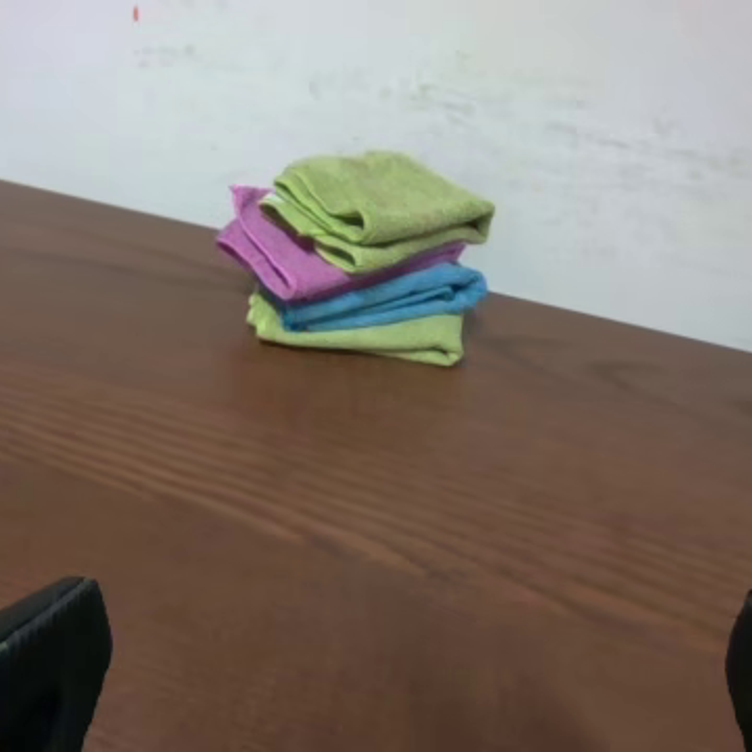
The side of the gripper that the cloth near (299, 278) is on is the left.
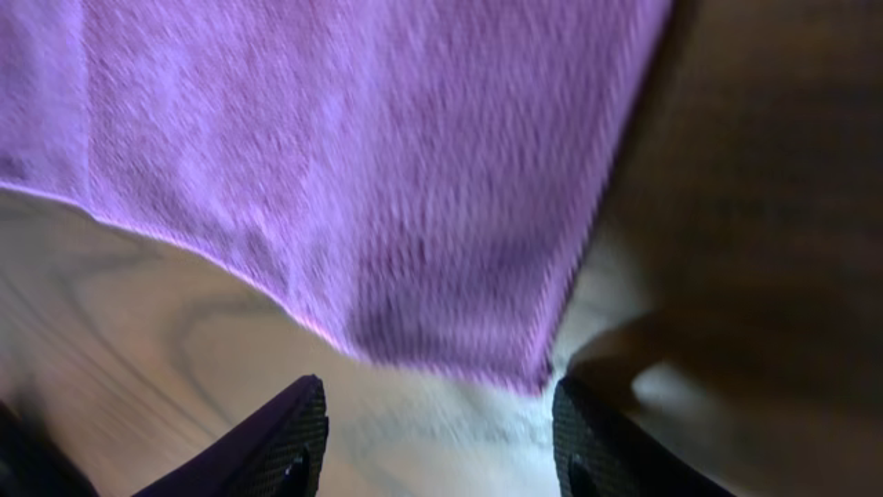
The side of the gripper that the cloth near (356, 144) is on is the left.
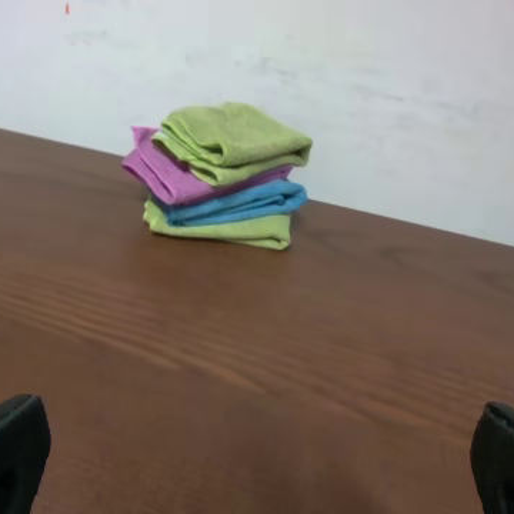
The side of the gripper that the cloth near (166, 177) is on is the left.
